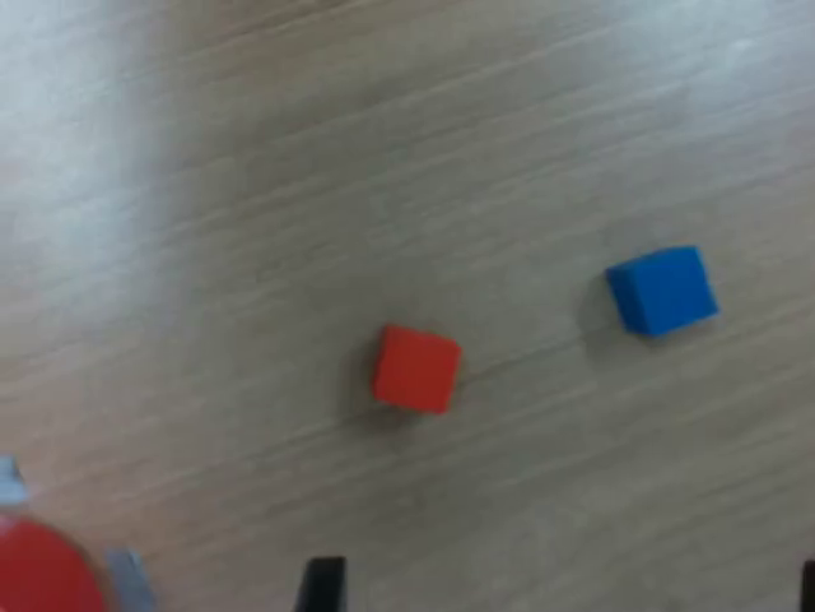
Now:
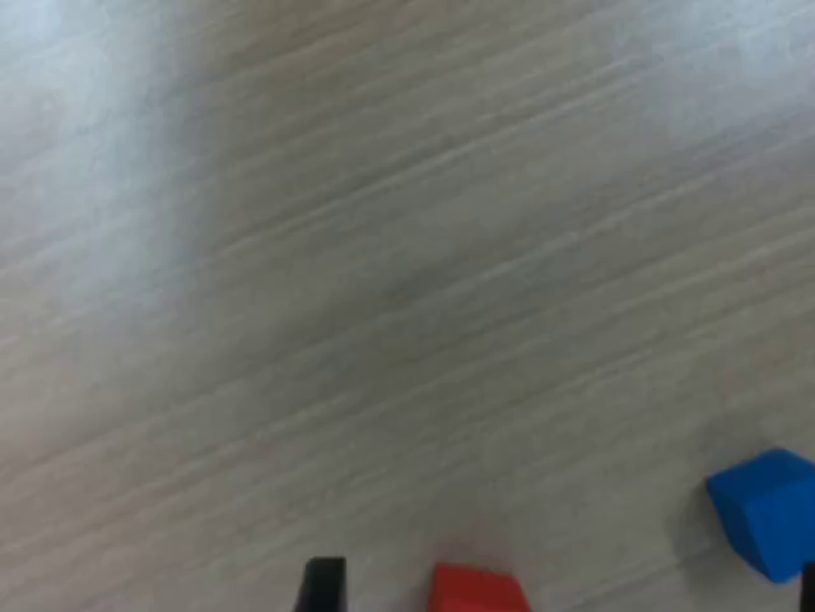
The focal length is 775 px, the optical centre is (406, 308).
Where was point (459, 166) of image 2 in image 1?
out of view
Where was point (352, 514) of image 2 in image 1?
[316, 279]
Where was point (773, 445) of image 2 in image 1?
[662, 246]
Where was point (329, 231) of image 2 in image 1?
[311, 40]
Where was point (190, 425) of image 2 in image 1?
[184, 192]
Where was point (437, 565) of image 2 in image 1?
[387, 326]
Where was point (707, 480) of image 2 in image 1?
[607, 270]
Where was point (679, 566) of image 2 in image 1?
[580, 340]
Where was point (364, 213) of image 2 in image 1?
[341, 28]
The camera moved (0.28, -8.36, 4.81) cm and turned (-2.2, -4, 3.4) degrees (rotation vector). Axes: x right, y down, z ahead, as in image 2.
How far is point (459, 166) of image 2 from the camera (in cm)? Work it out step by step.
In image 1: out of view, so can't triangulate
Depth ≈ 23.4 cm
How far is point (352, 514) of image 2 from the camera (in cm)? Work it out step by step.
In image 1: (316, 279)
Lens distortion: small
Corrected for the turn = (316, 279) rotated by (2.2, 4, -3.4) degrees = (368, 253)
Parallax in y = 253 − 514 = -261 px
Pixels from centre = 253 − 308 = -55 px
Depth = (focal length × move down − pixels from centre × move ahead) / parallax = (775 × (-8.36) − (-55) × 4.81) / (-261) = (-6479 − (-264.55)) / (-261) = -6214.45 / (-261) = 23.8 cm
